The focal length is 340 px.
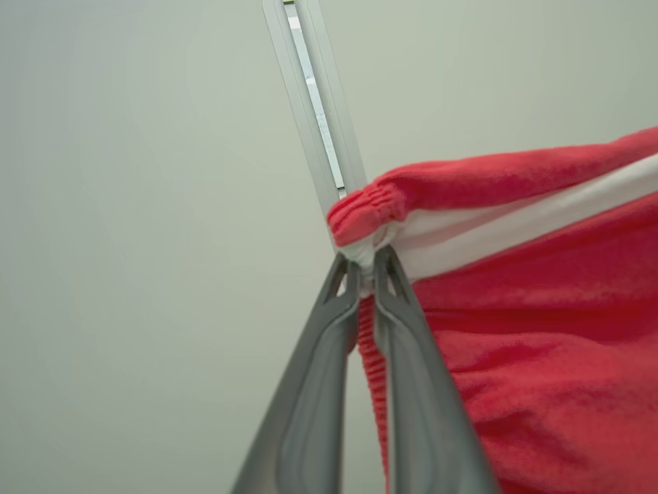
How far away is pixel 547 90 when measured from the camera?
56.1cm

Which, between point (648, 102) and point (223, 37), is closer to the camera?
point (223, 37)

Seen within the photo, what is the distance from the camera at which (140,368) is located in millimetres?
504

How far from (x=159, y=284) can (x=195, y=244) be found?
0.247ft

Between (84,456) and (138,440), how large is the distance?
7.9 centimetres

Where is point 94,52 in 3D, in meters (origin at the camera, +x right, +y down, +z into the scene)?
(-0.316, -0.263, 0.454)

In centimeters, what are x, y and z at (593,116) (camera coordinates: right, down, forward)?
(50.0, -24.7, 57.6)

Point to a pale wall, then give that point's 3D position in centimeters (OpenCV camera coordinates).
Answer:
[88,206], at (-32.6, -5.5, 47.2)

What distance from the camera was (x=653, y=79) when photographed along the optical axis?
1.881 ft

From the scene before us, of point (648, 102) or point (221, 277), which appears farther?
point (648, 102)

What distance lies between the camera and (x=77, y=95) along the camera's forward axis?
456 millimetres

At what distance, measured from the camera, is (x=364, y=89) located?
0.517 m

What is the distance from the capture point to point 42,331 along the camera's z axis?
478mm

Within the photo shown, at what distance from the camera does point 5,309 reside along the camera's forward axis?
467 millimetres

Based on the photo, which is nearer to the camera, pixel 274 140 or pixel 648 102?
pixel 274 140

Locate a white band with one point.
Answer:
[602, 186]

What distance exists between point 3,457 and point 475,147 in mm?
863

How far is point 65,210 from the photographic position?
46.8 cm

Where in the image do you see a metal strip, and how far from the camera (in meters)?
(319, 103), 0.513 meters

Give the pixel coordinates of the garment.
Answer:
(602, 342)

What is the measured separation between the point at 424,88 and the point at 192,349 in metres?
0.545
